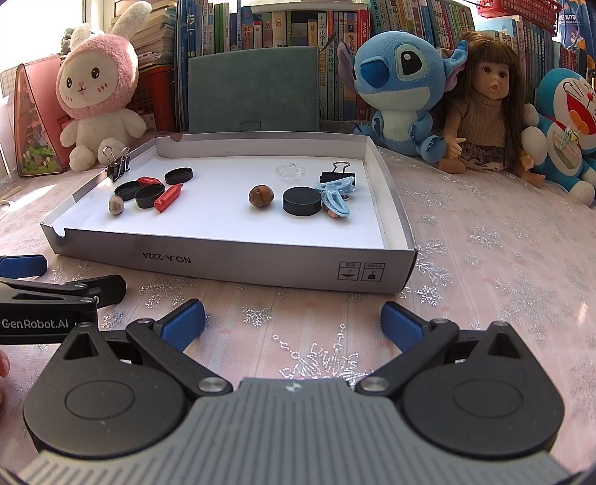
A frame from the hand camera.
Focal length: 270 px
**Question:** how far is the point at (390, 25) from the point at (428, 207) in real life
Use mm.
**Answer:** Just about 399 millimetres.

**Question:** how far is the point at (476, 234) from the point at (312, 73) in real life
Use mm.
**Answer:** Just about 323 millimetres.

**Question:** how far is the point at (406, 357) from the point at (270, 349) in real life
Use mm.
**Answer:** Just about 86 millimetres.

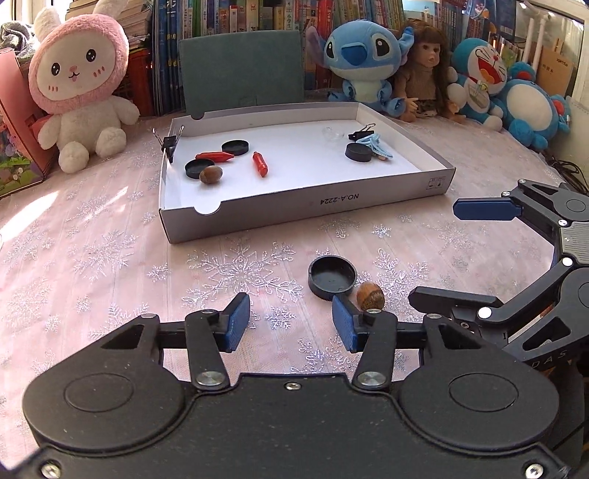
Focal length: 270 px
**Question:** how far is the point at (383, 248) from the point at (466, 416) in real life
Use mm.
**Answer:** Just about 184 millimetres.

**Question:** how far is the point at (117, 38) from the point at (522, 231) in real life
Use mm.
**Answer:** Just about 594 millimetres.

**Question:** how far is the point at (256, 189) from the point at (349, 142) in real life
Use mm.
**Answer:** Just about 169 millimetres.

